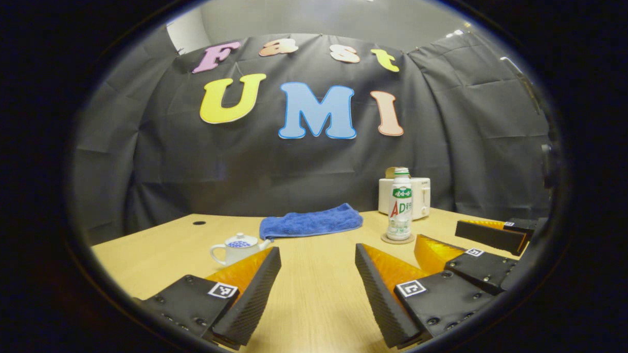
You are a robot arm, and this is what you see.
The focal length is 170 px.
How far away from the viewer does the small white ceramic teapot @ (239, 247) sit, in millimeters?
Close to 251 millimeters.
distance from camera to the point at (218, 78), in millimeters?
I'd estimate 647 millimeters.
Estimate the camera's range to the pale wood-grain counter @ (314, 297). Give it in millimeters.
The camera is 191 millimeters from the pale wood-grain counter @ (314, 297).
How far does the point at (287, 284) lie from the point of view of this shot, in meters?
Maybe 0.227 meters.
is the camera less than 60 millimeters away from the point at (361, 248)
no
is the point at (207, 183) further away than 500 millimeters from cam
yes
